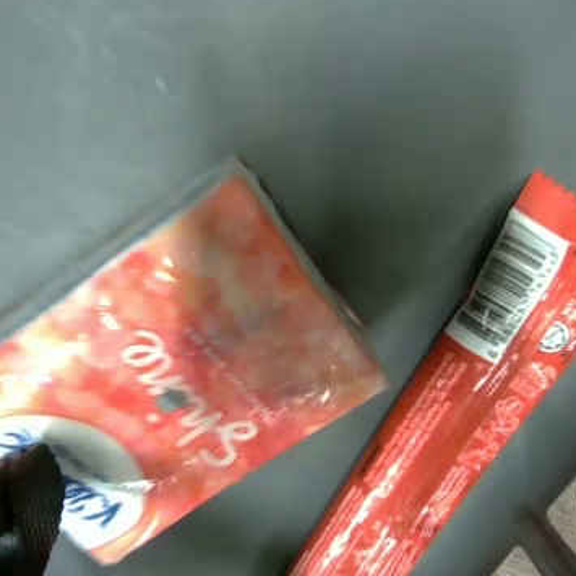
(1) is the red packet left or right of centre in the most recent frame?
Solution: right
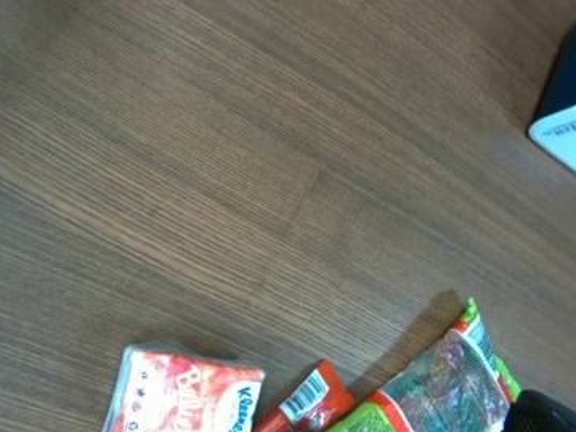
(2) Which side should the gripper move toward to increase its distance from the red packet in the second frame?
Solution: right
